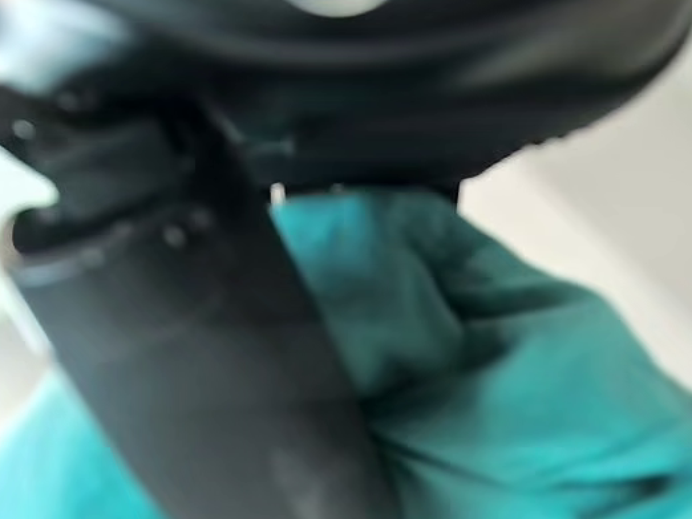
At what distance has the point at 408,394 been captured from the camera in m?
0.063

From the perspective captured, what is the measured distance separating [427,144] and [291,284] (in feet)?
0.101

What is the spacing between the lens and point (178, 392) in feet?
0.189

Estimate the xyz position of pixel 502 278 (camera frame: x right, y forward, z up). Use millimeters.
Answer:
(28, 70, -3)

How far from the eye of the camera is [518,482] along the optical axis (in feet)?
0.193

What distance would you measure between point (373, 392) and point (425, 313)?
0.050 feet

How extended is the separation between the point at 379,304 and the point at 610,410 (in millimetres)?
39

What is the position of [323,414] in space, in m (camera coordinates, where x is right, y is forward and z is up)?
(-0.004, 0.063, -0.025)

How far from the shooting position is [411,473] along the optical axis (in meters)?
0.062

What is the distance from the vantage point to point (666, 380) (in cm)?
6.5

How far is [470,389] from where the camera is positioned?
0.198ft

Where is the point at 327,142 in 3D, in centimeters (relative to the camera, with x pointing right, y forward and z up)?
(-0.3, 6.3, 1.8)

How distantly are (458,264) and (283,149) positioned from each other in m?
0.036

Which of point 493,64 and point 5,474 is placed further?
point 5,474

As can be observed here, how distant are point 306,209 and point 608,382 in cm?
5.8

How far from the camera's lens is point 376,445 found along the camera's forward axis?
0.063 meters

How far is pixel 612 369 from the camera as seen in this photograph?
0.062 metres

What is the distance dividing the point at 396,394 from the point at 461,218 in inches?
1.40

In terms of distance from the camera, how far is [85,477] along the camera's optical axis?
0.069 metres
